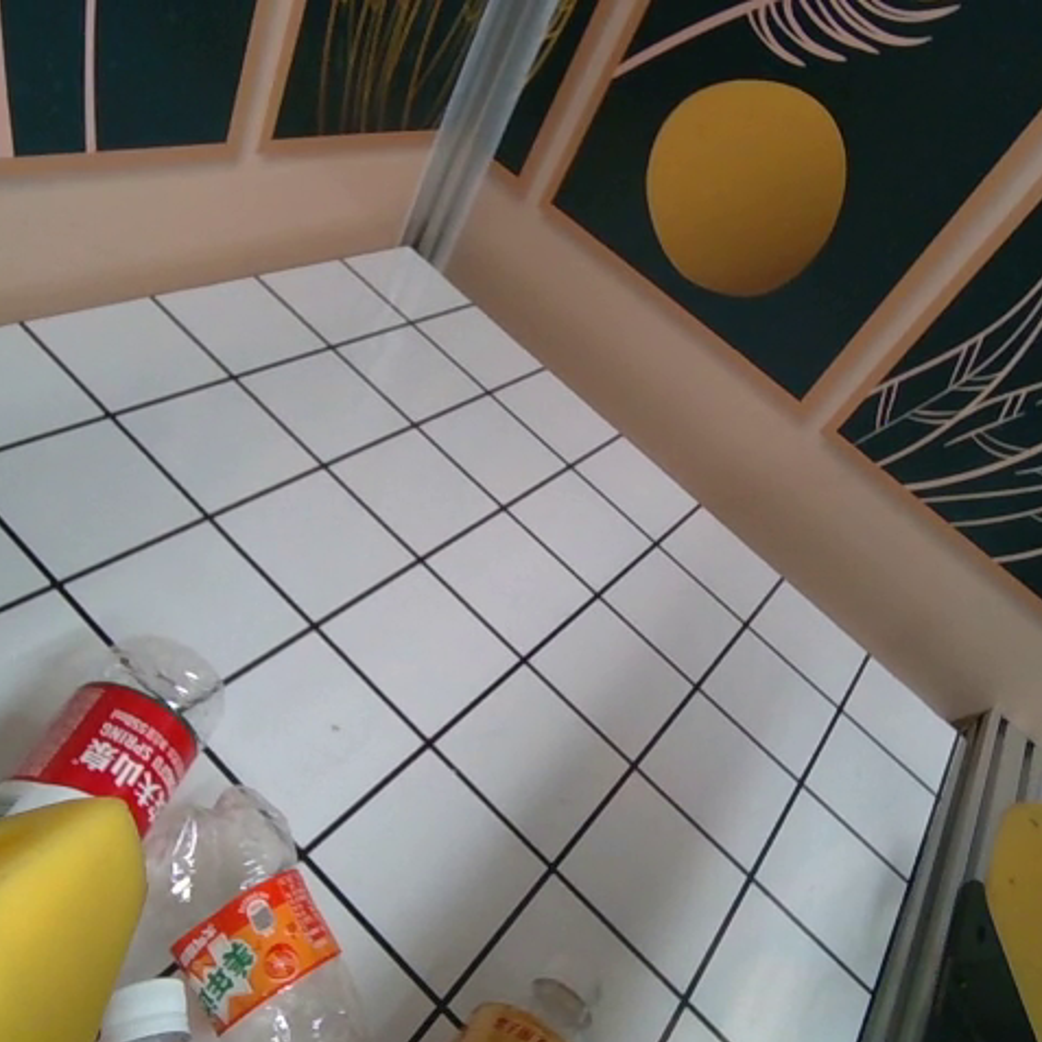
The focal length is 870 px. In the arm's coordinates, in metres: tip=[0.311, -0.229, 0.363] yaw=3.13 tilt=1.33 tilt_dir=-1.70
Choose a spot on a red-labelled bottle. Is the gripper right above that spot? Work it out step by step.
Red-labelled bottle: at (127, 737)
Spot straight below the gripper: below the image
Error right in the image ≈ -0.071 m
Error up in the image ≈ 0.168 m
Image right, in the arm's axes = (cos(yaw), sin(yaw)) = (cos(3.13), sin(3.13)) = (-1.000, 0.012)
Image up, in the arm's axes = (-sin(yaw), cos(yaw)) = (-0.012, -1.000)
Move = error right × image right + error up × image up = -0.071 × (-1.000, 0.012) + 0.168 × (-0.012, -1.000) = (0.069, -0.169) m
Goal = tip + move = (0.311, -0.229) + (0.069, -0.169) = (0.380, -0.398) m
Distance to move = √(0.069² + (-0.169)²) = 0.183 m
Lined up (within 0.02 m)? 0.183 ≥ 0.02, so no
